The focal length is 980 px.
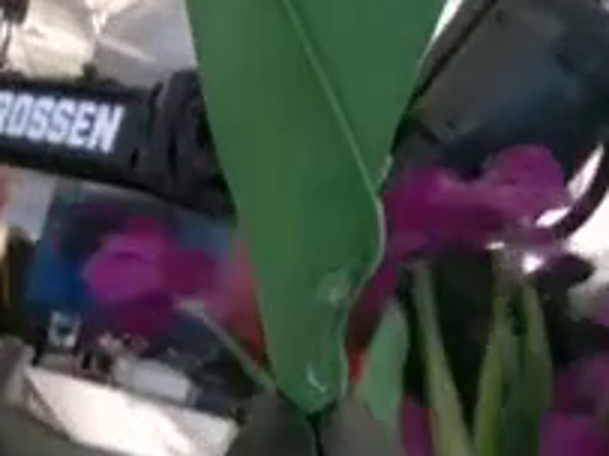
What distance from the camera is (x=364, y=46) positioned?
0.109 metres

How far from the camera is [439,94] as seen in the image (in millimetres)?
340

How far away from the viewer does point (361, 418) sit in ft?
0.323

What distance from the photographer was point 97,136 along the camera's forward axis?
41.2cm

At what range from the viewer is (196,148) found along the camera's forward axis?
0.375m

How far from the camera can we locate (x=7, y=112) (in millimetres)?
446

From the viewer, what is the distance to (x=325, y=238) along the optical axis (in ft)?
0.358

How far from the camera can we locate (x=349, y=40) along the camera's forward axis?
0.355ft
